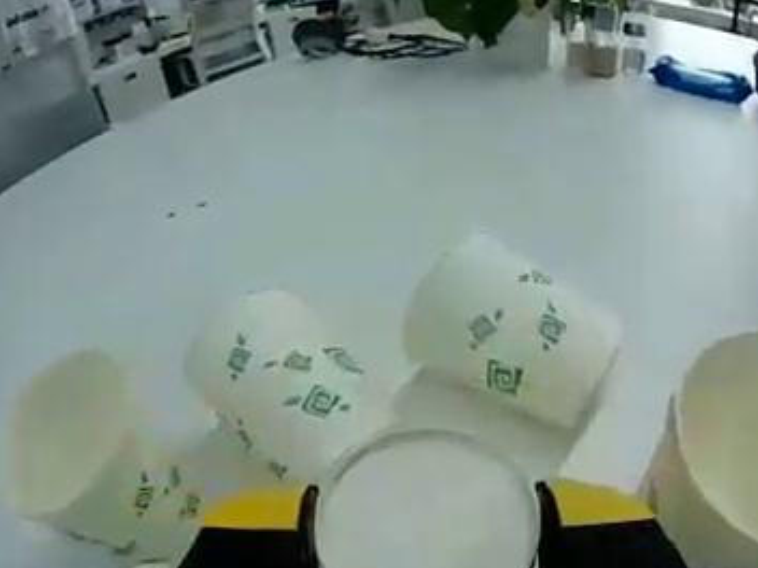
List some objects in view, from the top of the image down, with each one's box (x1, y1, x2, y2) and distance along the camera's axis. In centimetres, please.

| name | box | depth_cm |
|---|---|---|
| black plastic object | [293, 19, 347, 58] | 91.5 |
| blue plastic package | [650, 56, 754, 103] | 57.3 |

